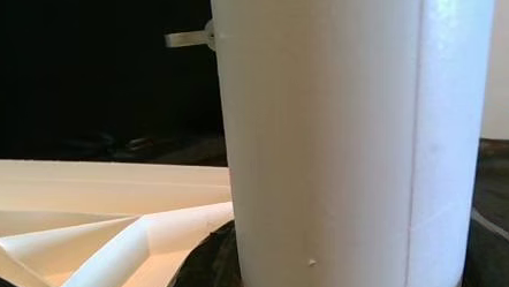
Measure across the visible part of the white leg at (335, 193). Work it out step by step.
Actual size ~ 3.4 cm
Edges: (232, 193), (471, 193)
Size in the image = 471 - 232 = 239 px
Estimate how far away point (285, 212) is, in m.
0.061
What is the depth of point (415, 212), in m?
0.059
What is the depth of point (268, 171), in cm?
6.1
